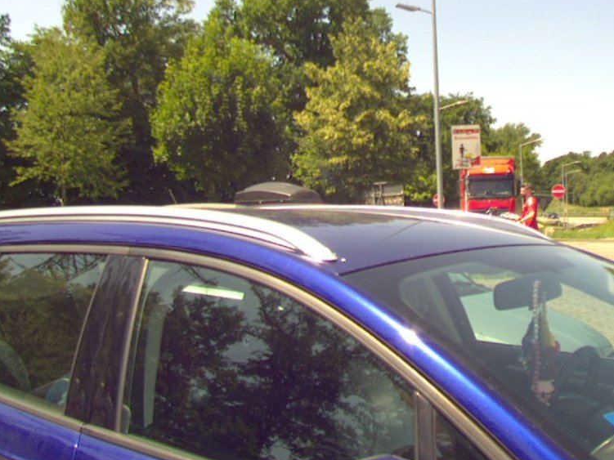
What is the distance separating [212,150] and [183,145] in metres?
1.26

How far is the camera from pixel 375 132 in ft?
79.4

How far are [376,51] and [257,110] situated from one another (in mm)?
10872

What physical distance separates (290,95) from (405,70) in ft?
148

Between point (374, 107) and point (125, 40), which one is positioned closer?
point (374, 107)

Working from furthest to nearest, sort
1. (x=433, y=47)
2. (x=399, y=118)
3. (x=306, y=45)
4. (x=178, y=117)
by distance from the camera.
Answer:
(x=306, y=45) > (x=178, y=117) > (x=433, y=47) > (x=399, y=118)

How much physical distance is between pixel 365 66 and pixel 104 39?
84.9ft

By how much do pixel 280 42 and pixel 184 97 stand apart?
119ft

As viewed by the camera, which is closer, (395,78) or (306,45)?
(395,78)

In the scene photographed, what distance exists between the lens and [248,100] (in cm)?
3519

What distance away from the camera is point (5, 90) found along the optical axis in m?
39.1

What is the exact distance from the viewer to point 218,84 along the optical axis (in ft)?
116

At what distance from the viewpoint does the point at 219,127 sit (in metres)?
34.6

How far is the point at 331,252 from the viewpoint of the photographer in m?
2.57

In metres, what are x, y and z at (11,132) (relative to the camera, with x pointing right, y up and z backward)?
(-13.78, 4.40, -37.95)

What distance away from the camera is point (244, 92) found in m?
35.4

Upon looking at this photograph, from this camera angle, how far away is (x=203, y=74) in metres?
35.3

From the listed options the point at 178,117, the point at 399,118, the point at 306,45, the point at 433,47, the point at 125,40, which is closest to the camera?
the point at 399,118

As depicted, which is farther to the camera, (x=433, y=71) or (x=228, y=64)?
(x=228, y=64)

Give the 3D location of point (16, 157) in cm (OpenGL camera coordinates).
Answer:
(-1352, 330, -3803)

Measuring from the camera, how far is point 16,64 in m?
41.9

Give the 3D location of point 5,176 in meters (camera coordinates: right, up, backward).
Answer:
(-13.92, 2.43, -37.72)

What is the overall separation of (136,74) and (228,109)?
1935 centimetres
